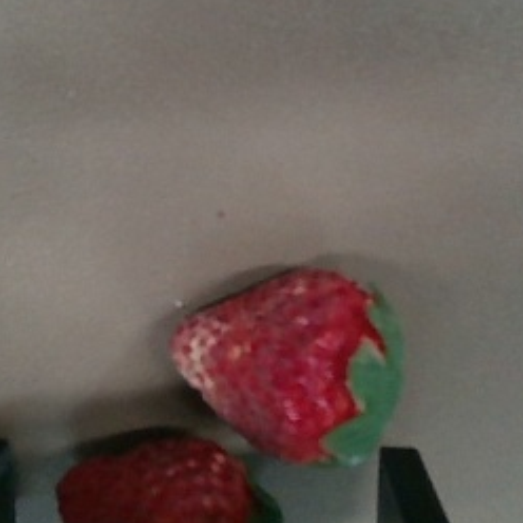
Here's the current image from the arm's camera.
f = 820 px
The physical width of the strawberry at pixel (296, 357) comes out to 3.7 centimeters.
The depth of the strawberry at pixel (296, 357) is 12.4 centimeters.
